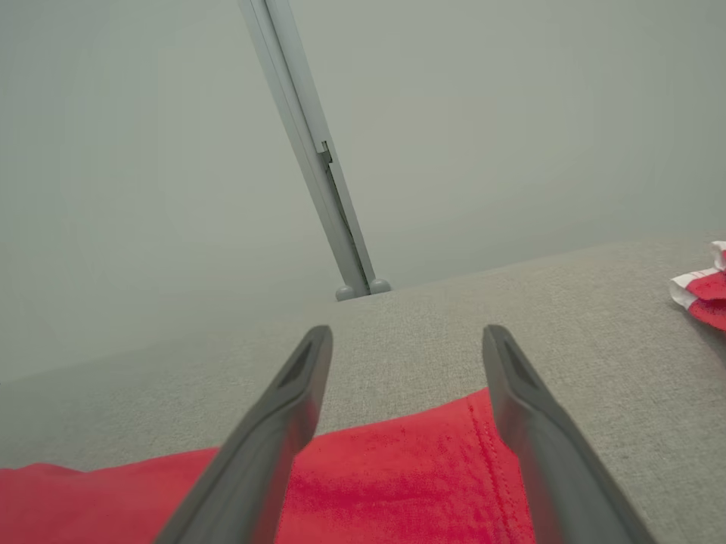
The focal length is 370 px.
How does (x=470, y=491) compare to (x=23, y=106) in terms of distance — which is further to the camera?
(x=23, y=106)

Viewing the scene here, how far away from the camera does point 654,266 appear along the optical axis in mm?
293

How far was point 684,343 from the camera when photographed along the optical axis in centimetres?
20.2

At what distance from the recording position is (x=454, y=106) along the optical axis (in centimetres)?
59.6

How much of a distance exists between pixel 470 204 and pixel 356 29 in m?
0.32

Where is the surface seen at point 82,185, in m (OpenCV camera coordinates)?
(-0.503, -0.154, 0.726)

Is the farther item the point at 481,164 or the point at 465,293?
the point at 481,164

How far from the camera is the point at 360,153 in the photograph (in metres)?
0.65

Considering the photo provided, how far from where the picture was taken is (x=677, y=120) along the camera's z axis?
1.825 ft

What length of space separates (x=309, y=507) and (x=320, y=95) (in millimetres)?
590

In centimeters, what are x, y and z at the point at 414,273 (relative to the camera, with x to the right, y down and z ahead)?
(9.9, 0.3, 72.9)

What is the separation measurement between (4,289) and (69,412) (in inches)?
27.90

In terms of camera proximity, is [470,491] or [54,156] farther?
[54,156]

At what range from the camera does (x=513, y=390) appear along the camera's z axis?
7.7cm

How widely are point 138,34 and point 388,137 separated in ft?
1.32

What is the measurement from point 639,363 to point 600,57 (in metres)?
0.54

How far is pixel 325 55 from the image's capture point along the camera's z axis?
59.1 cm

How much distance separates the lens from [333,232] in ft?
2.35

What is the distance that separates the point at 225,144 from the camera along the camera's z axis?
668 millimetres

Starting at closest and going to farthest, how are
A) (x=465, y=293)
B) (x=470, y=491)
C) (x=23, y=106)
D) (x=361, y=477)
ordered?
(x=470, y=491) < (x=361, y=477) < (x=465, y=293) < (x=23, y=106)

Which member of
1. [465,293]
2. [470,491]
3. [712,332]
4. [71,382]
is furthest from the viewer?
[71,382]

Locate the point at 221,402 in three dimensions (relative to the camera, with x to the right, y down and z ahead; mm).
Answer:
(-107, 99, 289)

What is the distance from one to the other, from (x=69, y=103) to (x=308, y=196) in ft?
1.34
